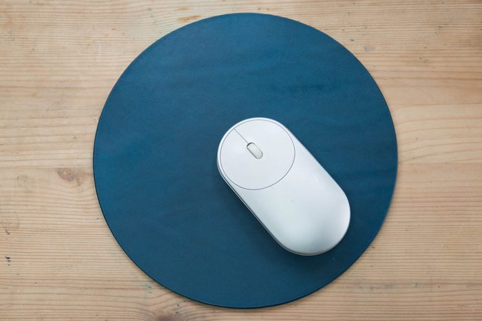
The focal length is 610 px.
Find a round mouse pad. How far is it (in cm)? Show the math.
Pixel: (191, 131)
Opposite edges: (120, 243), (360, 63)
Apparent size = √((360 − 120)² + (243 − 63)²) = 300 px
Actual size ≈ 22.6 cm
Depth = focal length × actual size / apparent size = 610 × 22.6 / 300 = 46.0 cm
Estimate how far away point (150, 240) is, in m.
0.439
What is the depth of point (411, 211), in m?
0.449
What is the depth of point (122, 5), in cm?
50.9
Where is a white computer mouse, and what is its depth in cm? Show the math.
Pixel: (284, 187)
Opposite edges: (231, 127), (336, 244)
Apparent size = √((336 − 231)² + (244 − 127)²) = 157 px
Actual size ≈ 10.6 cm
Depth = focal length × actual size / apparent size = 610 × 10.6 / 157 = 41.2 cm
